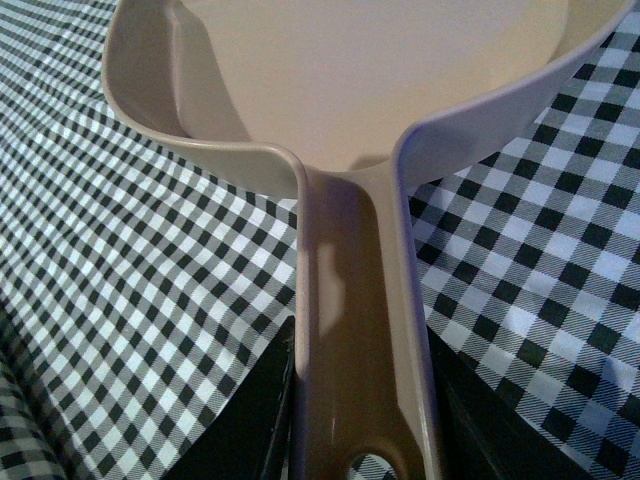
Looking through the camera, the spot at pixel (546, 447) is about 63 millimeters away.
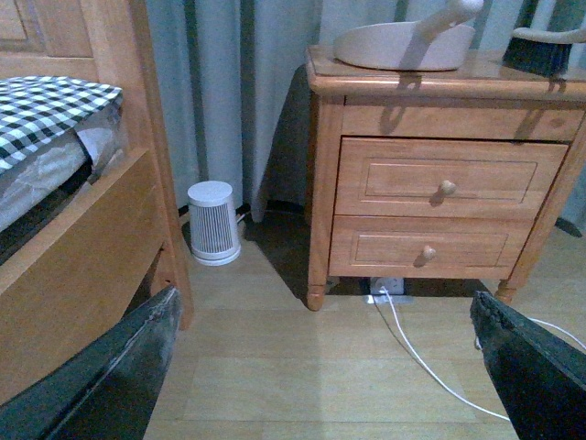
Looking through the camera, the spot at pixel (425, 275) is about 762 millimeters away.
